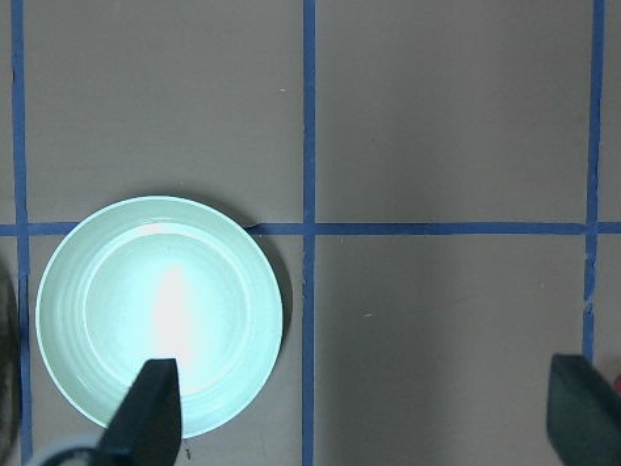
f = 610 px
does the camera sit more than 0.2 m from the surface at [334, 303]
yes
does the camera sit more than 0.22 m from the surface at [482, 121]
yes
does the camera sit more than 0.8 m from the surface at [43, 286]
no
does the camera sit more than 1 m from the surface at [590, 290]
no
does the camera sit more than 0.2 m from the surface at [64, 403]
yes
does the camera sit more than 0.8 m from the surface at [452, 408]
no
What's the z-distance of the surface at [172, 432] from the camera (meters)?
0.138 m
